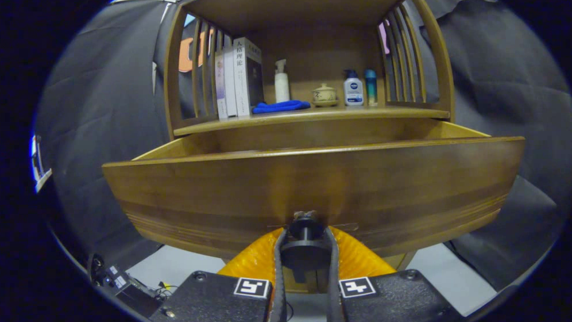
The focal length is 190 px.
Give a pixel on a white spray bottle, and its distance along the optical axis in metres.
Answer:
(282, 80), 0.525 metres

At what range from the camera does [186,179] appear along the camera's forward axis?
0.475 ft

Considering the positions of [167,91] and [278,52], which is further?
[278,52]

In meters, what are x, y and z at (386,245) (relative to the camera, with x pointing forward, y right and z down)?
(0.143, 0.095, 0.097)

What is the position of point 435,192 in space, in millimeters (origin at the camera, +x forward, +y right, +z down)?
(118, 127, 33)

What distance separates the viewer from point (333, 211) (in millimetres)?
136

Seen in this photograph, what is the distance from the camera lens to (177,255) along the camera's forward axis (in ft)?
1.74

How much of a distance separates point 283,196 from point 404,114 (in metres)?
0.24

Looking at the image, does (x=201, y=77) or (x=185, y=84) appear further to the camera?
(x=185, y=84)

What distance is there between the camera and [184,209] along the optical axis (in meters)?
0.16

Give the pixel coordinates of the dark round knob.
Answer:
[304,232]

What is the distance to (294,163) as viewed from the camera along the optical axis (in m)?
0.13

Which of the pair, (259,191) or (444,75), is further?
(444,75)

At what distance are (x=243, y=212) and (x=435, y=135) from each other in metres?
0.33

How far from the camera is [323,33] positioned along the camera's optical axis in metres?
0.49

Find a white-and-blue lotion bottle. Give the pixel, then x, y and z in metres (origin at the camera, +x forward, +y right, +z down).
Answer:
(353, 88), at (0.506, 0.204, -0.258)

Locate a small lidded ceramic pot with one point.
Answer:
(325, 95)

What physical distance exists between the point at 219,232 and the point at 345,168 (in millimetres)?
136

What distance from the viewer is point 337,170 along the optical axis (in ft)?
0.41

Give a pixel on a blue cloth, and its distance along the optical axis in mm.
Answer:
(279,107), 471 mm

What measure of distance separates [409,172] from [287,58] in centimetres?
60.5

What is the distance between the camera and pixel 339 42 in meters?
0.49
